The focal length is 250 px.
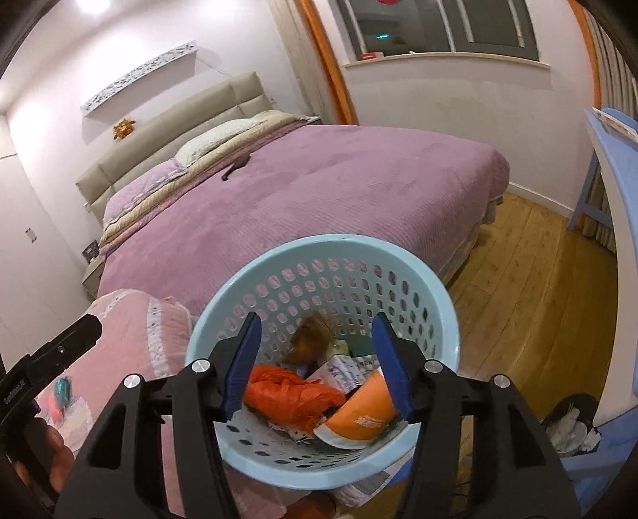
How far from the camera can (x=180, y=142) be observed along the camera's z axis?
1605mm

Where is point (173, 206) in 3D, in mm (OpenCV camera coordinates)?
(-852, -311, 1242)

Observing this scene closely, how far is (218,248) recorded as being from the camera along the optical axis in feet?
2.324

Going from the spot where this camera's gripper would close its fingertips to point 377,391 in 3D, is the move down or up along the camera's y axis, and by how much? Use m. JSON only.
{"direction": "down", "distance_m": 0.110}

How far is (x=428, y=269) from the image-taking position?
216mm

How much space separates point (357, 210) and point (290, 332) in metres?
0.387

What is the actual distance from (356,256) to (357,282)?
0.148ft

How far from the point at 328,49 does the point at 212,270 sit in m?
2.044

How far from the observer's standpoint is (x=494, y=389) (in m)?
0.060

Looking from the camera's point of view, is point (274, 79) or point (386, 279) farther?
point (274, 79)

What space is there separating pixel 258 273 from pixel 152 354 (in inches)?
6.60

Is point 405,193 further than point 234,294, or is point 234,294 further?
point 405,193

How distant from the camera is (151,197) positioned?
49.19 inches

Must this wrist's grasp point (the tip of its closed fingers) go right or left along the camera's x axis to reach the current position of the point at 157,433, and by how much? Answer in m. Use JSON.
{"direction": "left", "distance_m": 0.058}

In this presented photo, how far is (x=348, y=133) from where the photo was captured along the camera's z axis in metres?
1.162

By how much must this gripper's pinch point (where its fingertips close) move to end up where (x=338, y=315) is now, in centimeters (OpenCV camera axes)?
(2.9, 4.8, 24.2)

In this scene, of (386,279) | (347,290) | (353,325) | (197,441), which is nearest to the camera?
(197,441)

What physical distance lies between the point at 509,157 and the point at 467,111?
15.42 inches

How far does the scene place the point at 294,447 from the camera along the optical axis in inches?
8.93

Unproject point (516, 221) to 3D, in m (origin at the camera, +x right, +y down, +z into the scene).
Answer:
(1.096, -0.210, 1.035)

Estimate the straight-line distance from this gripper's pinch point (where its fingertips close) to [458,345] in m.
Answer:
0.111

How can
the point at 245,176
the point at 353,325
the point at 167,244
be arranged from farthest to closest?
1. the point at 245,176
2. the point at 167,244
3. the point at 353,325

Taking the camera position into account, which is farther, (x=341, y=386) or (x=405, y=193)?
(x=405, y=193)

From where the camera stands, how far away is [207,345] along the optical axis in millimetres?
242

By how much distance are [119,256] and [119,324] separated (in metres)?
1.134

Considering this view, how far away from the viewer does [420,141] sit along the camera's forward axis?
2.862ft

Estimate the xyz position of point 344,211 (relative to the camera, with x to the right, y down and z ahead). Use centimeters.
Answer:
(6.8, -12.7, 64.3)
